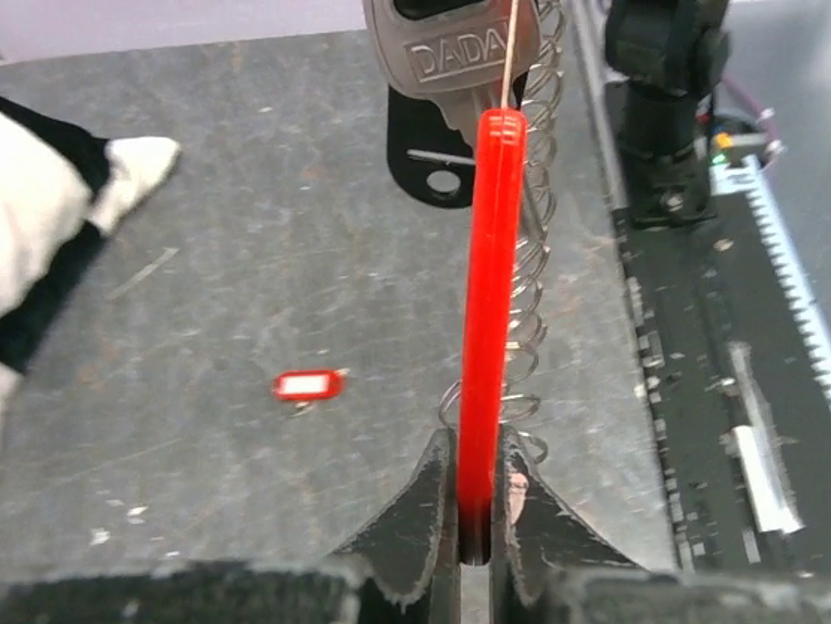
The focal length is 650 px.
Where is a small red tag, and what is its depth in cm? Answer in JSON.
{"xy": [308, 385], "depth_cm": 44.8}
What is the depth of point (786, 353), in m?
0.438
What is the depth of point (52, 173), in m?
0.488
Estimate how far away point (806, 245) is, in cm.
49.4
